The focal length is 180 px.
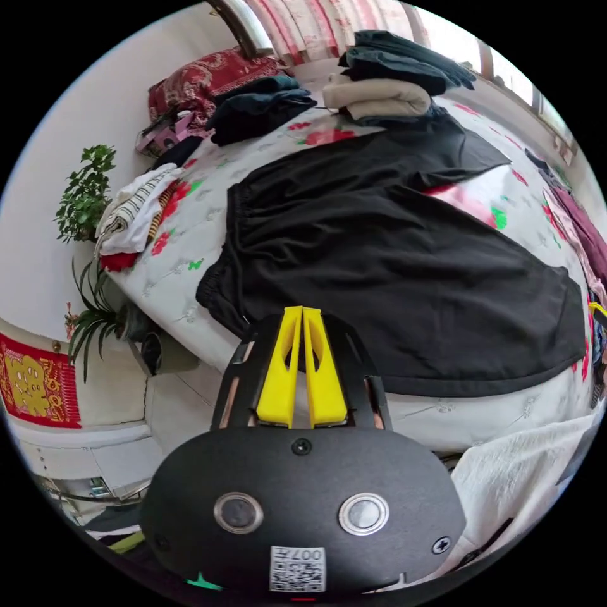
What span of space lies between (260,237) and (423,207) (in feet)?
0.89

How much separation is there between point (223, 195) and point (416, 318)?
47.9 centimetres

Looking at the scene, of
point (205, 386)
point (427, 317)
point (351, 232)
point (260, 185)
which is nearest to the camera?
point (427, 317)

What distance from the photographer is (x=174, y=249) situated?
34.8 centimetres

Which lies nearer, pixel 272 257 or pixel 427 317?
pixel 427 317

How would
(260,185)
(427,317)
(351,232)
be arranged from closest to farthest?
(427,317)
(351,232)
(260,185)

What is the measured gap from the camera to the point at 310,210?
257 mm

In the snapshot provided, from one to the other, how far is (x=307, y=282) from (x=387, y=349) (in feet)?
0.43

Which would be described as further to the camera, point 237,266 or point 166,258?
point 166,258

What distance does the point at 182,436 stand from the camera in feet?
3.58

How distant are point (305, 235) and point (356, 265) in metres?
0.09

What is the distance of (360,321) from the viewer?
208 millimetres

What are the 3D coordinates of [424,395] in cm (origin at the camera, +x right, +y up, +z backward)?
(14.1, -10.2, -16.7)

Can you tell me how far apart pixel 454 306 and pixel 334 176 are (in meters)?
0.30

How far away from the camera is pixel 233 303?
251mm

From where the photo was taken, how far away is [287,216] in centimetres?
26.6

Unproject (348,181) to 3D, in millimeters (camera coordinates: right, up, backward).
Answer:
(78, 230, -269)

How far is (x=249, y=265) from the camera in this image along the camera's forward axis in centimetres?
26.2

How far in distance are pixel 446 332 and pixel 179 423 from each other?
1.86 m

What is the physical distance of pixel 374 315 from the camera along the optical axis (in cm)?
20.4

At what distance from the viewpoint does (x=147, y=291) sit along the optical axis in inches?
13.09

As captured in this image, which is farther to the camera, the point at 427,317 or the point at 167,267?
the point at 167,267

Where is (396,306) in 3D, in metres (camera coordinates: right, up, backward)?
(0.111, 0.003, -0.201)
